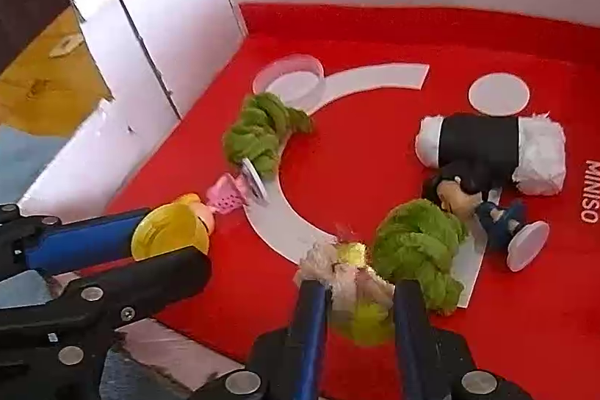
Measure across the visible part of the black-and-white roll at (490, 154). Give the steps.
Physical size ~ 6.0 cm
Endpoints: (415, 153), (565, 155)
Size in the image = sqrt((565 - 415)**2 + (155 - 153)**2) = 150 px
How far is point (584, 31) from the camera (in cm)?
19.5
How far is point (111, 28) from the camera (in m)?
0.192
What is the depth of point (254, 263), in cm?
17.4
